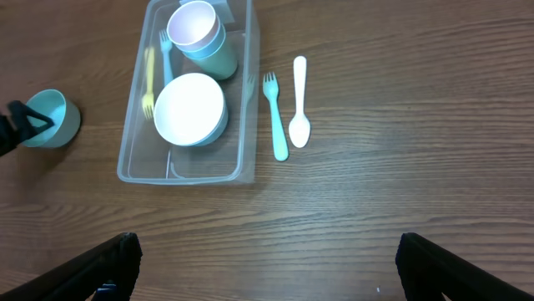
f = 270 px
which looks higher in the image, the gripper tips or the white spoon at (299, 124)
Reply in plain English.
In the image, the white spoon at (299, 124) appears higher than the gripper tips.
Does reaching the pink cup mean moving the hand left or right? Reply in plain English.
Left!
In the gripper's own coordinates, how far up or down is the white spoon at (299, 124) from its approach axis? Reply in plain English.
Shift 7.1 cm down.
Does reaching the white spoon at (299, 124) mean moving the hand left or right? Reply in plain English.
Right!
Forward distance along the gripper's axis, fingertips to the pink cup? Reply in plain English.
36.3 cm or so.
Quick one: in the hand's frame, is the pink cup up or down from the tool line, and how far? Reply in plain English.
I'd say 7.8 cm up.
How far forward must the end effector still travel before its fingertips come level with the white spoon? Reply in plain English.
Roughly 33.2 cm ahead of the tips.
